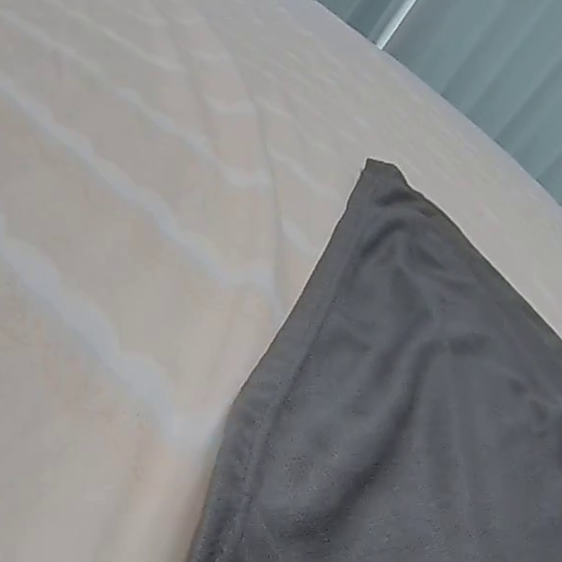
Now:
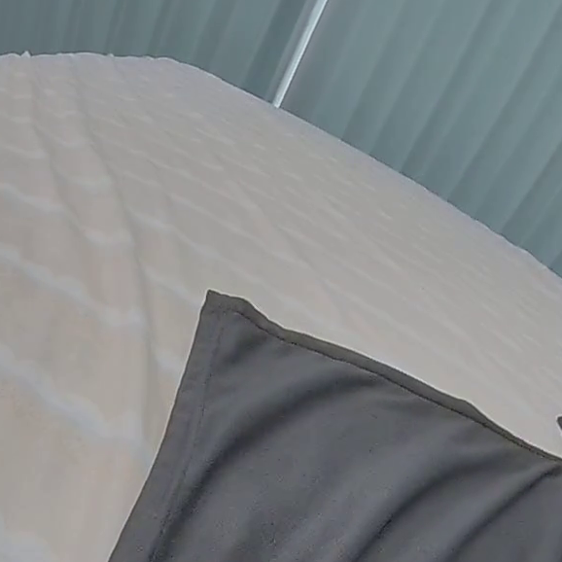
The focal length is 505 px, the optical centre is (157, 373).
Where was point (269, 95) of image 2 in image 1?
[373, 38]
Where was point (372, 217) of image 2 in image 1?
[472, 169]
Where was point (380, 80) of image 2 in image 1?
[488, 45]
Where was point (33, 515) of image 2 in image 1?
[153, 340]
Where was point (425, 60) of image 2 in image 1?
[538, 35]
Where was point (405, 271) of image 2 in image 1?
[503, 226]
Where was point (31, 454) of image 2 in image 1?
[153, 279]
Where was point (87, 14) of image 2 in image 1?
out of view
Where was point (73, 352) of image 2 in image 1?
[196, 196]
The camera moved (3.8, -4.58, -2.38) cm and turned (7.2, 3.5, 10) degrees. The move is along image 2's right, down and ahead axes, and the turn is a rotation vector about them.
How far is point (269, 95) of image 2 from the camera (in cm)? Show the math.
Match in image 1: (373, 38)
Lens distortion: too large to triangulate
Depth by eye ~ 150.7 cm
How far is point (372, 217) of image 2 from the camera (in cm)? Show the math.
Match in image 1: (472, 169)
Lens distortion: too large to triangulate
Depth by eye ~ 71.5 cm
